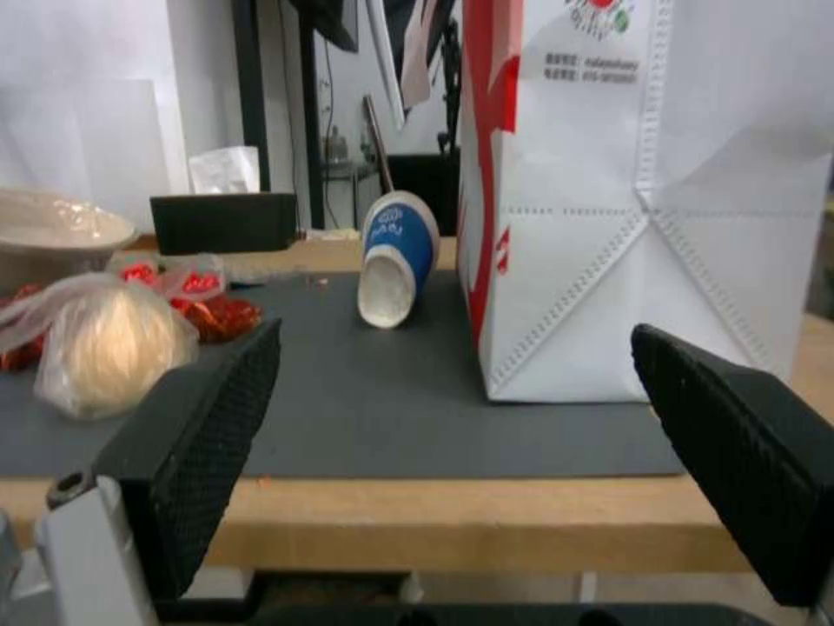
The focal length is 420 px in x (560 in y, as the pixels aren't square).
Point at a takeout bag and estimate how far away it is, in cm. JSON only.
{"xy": [625, 218], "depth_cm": 24.7}
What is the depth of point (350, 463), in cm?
23.1
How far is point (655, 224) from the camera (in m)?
0.248
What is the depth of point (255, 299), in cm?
50.4
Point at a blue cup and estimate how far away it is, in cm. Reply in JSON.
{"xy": [395, 256], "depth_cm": 39.3}
